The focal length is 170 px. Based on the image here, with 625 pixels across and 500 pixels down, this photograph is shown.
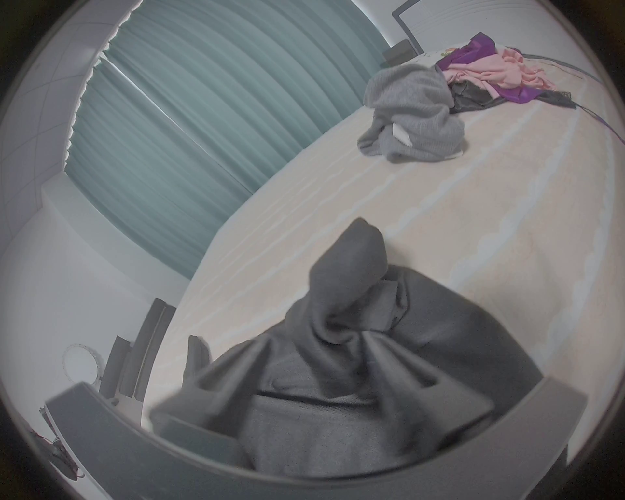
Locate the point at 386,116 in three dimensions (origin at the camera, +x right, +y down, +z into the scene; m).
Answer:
(0.120, -0.216, 0.214)

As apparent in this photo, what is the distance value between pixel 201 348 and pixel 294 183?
50.0 centimetres

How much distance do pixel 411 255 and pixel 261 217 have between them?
471mm

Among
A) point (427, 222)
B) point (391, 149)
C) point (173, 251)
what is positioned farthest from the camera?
point (173, 251)

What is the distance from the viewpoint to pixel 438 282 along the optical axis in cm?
10.2

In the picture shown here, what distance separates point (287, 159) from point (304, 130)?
0.879ft

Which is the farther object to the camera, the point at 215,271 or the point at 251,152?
the point at 251,152

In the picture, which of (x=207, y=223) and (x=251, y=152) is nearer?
(x=251, y=152)

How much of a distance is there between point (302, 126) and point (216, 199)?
1.00 meters

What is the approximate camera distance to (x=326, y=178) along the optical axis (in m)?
0.36

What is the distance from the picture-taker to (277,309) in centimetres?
19.8

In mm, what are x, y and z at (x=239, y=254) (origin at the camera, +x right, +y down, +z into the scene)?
(-196, 11, 436)

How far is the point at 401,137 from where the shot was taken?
19.6cm

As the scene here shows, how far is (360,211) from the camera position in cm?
21.0

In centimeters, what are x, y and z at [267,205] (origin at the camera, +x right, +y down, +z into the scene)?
(-15.7, -15.5, 56.7)

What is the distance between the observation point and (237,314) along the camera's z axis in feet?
0.83

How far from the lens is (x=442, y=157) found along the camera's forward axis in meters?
0.16

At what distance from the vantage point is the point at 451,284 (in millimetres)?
95

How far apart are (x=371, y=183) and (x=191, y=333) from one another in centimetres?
52.2

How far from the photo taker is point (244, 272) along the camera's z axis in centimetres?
33.8

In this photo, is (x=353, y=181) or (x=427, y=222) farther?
(x=353, y=181)

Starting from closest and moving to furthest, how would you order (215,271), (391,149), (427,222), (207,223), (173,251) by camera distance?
(427,222)
(391,149)
(215,271)
(207,223)
(173,251)

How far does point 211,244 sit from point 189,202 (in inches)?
29.41
